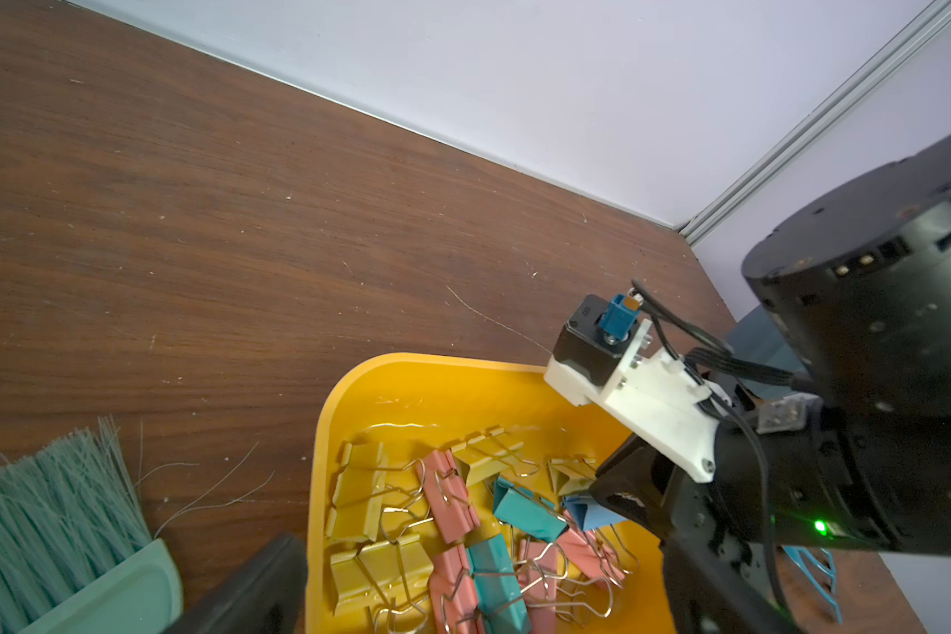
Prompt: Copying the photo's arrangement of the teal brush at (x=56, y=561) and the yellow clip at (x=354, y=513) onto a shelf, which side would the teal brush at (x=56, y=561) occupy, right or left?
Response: left

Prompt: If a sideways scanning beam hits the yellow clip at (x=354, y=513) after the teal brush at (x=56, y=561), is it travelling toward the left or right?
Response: right

